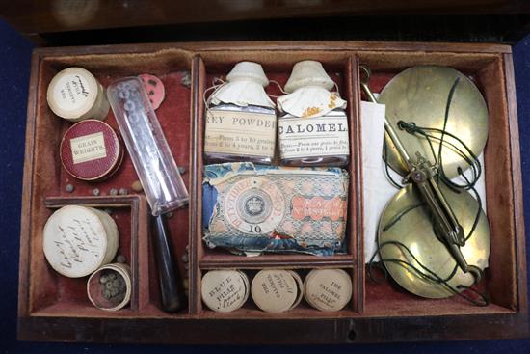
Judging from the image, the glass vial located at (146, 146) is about 0.076 m long.
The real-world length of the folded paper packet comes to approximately 0.073 m.
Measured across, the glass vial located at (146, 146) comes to 0.021 m.
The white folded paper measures 0.064 m across.
